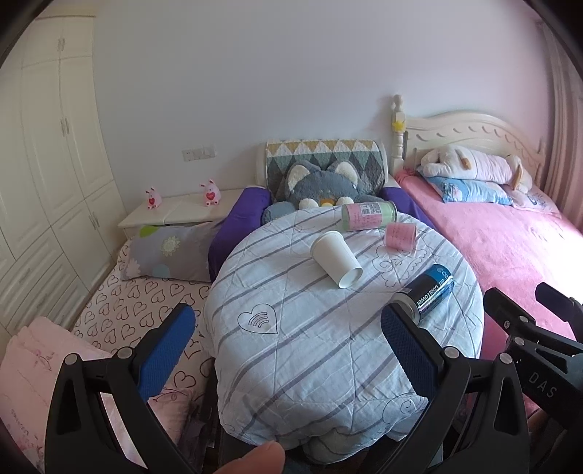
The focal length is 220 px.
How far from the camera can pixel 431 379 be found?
0.057 metres

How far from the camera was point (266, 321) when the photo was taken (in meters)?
0.347

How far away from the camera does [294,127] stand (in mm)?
1273

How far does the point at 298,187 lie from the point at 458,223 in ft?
2.636

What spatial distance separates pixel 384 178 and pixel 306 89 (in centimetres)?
70.7

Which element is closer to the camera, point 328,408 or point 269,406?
point 328,408

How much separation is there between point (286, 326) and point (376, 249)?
10.71 inches

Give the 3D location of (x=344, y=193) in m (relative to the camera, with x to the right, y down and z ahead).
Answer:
(0.288, -0.235, 1.083)

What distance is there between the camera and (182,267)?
41.77 inches

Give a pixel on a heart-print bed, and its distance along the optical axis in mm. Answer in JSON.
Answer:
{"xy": [120, 314], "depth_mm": 886}

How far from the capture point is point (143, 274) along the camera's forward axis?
3.588 feet

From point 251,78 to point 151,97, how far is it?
2.535 feet

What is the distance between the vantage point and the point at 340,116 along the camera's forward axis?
119.6 cm

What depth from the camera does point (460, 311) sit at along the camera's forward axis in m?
0.299

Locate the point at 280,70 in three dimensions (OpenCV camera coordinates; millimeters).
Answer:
(-39, -1015, 1071)

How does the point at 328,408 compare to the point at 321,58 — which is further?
the point at 321,58

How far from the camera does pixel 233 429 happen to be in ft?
0.941

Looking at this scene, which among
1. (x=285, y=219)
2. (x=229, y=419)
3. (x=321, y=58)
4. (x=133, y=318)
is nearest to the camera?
(x=229, y=419)
